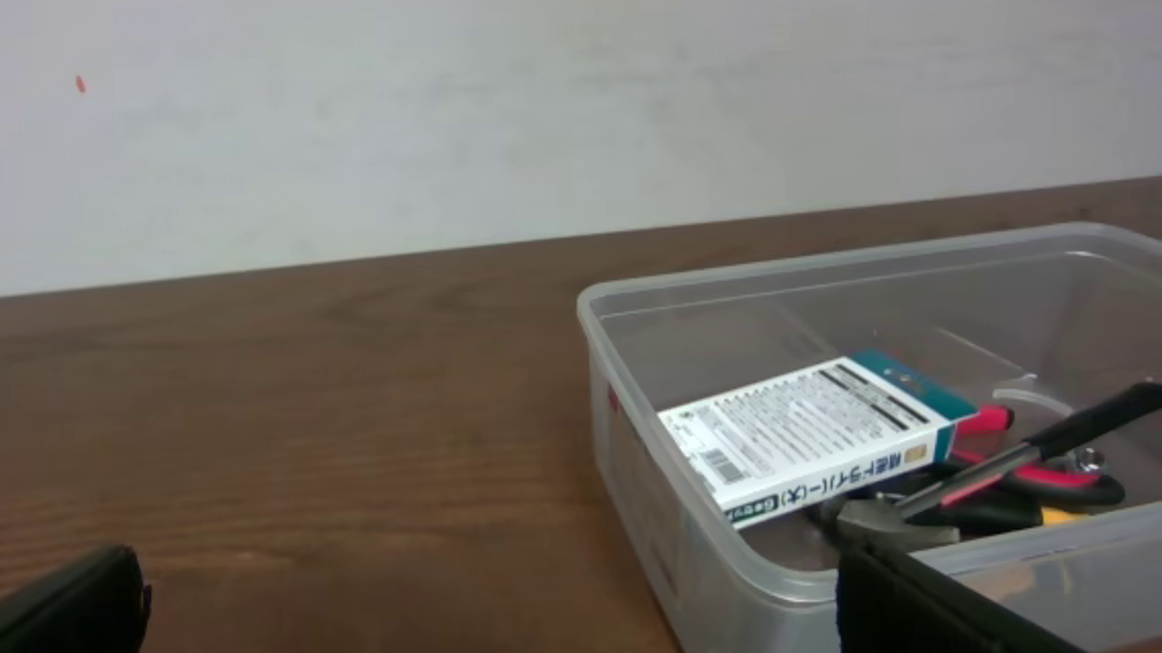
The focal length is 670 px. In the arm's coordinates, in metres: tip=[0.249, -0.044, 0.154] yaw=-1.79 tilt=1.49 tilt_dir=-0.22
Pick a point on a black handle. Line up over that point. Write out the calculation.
Black handle: at (1128, 412)
Spot straight below the gripper: below the picture
Offset right in the picture ≈ 0.282 m
Offset up in the picture ≈ 0.181 m
Picture right, in the arm's axes = (cos(yaw), sin(yaw)) = (cos(-1.79), sin(-1.79)) = (-0.217, -0.976)
Picture up, in the arm's axes = (-sin(yaw), cos(yaw)) = (0.976, -0.217)
Move = offset right * picture right + offset up * picture up = 0.282 * (-0.217, -0.976) + 0.181 * (0.976, -0.217) = (0.115, -0.315) m
New position = tip + move = (0.249, -0.044) + (0.115, -0.315) = (0.364, -0.359) m
Distance to move = sqrt(0.115^2 + (-0.315)^2) = 0.335 m
Lined up to begin with (within 0.02 m)? 0.335 >= 0.02, so no
